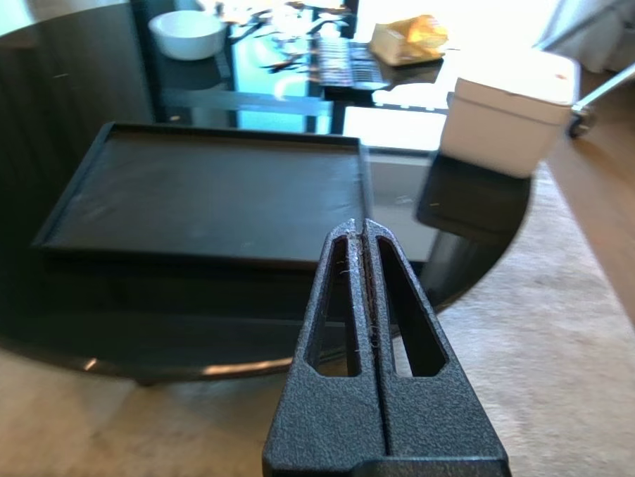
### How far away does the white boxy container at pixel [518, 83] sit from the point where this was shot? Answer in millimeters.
The range from the camera to the white boxy container at pixel [518, 83] is 562 millimeters.

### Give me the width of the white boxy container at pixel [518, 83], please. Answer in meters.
Width-wise, the white boxy container at pixel [518, 83] comes in at 0.139 meters.

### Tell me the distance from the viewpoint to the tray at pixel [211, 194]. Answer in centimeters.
The tray at pixel [211, 194] appears at a camera distance of 55.0 centimeters.

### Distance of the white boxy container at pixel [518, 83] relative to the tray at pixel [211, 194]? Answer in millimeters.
The tray at pixel [211, 194] and the white boxy container at pixel [518, 83] are 398 millimeters apart.

